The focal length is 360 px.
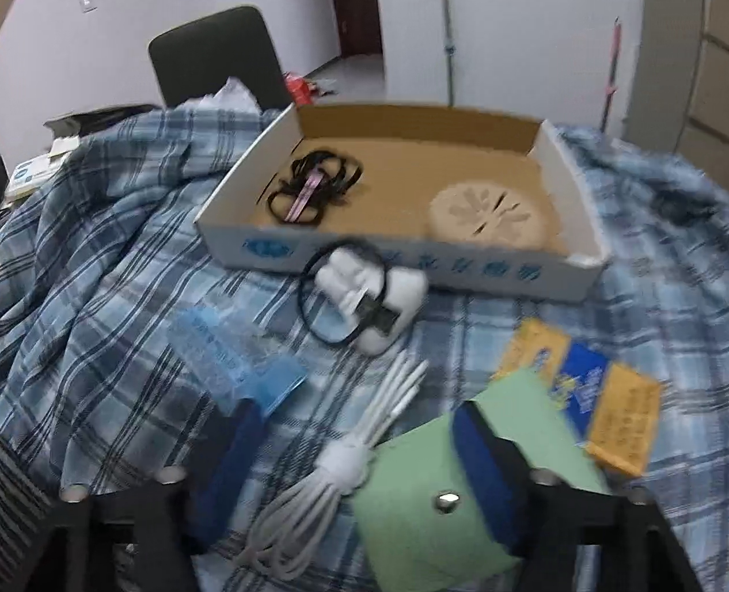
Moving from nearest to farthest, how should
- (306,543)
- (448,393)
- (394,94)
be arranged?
(306,543), (448,393), (394,94)

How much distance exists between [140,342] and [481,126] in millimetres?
324

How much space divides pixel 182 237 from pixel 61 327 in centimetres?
12.6

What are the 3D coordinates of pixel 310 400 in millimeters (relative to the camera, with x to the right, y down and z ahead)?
(-26, 50, 164)

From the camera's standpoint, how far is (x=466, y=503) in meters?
0.114

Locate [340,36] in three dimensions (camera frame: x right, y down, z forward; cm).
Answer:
(-24.4, -297.3, 324.2)

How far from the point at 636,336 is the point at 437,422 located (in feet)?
0.450

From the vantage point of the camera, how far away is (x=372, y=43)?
321.3cm

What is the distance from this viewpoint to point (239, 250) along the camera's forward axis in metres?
0.207

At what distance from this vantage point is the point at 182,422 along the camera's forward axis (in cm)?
15.8

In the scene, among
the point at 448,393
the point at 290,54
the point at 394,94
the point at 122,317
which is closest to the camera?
the point at 448,393

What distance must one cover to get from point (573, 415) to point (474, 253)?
0.092m

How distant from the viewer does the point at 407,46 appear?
1069mm

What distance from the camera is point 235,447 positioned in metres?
0.085

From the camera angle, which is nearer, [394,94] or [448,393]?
[448,393]

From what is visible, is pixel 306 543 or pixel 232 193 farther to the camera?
pixel 232 193

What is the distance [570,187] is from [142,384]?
1.007 feet

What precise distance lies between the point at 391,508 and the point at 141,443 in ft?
0.439

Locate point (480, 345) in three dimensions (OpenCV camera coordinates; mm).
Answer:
(61, 25, 177)

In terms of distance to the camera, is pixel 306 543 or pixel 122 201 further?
pixel 122 201

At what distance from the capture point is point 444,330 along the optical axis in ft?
0.605

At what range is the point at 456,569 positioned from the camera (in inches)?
3.95

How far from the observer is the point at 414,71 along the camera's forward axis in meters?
1.144
